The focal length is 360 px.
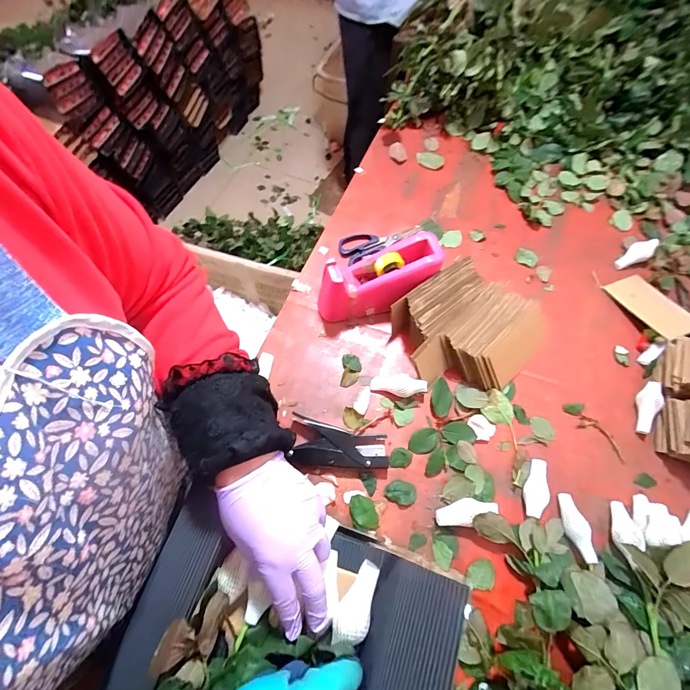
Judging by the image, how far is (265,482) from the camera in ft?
1.00

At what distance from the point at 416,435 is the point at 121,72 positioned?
59.26 inches

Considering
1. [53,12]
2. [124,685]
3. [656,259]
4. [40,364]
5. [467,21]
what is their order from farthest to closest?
1. [53,12]
2. [467,21]
3. [656,259]
4. [124,685]
5. [40,364]

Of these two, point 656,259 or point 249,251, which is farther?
point 249,251

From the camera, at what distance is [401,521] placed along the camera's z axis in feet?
1.61

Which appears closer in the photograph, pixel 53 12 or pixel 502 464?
pixel 502 464

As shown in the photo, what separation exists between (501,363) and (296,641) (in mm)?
437

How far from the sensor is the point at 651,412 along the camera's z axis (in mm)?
542

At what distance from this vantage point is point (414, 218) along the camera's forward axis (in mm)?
720

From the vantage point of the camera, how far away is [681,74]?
28.53 inches

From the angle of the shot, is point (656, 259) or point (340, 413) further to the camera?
point (656, 259)

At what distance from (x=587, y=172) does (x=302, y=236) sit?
43.54 inches

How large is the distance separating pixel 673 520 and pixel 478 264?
0.47 meters

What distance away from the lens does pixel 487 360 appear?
0.53 m

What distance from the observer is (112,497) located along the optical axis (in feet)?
0.78

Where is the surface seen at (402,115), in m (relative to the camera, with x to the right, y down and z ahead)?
(0.136, -0.542, 0.845)

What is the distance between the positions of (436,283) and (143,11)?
145.7cm

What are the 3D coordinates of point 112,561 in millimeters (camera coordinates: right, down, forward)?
(-170, 159, 262)

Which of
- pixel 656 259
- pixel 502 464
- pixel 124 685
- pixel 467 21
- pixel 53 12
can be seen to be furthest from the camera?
pixel 53 12

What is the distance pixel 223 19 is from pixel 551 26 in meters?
1.50

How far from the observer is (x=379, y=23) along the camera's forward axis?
39.04 inches

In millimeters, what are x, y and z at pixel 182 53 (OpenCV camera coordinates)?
(-641, -1154, 1413)

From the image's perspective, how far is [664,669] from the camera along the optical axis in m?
0.38
